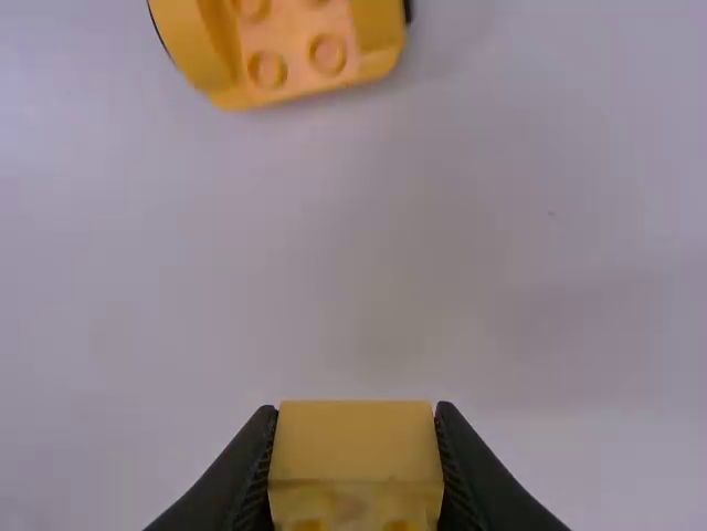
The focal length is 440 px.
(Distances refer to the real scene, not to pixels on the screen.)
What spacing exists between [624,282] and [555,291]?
2.1 cm

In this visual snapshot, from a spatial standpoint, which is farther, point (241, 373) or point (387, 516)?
point (241, 373)

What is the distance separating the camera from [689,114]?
11.6 centimetres

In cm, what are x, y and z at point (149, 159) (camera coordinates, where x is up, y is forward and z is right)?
(3.5, 13.7, -6.5)

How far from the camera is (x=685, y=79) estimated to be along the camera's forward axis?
11.3 cm

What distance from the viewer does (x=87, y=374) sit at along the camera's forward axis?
0.565ft

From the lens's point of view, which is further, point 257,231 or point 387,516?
point 257,231

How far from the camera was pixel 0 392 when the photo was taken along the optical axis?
7.12 inches

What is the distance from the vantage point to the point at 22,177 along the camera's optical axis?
14.4cm

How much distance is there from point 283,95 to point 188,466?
0.16 metres

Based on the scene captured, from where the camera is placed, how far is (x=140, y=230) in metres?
0.15

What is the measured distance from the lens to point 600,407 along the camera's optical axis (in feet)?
0.50

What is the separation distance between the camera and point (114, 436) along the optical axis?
18.3 cm

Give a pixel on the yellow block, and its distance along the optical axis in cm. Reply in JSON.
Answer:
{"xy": [354, 448], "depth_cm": 8.1}

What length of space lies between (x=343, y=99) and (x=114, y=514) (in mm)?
212

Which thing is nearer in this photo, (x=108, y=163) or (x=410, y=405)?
(x=410, y=405)

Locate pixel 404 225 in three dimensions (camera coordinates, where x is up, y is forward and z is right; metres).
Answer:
(0.014, 0.136, 0.016)

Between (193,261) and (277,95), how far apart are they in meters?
0.07
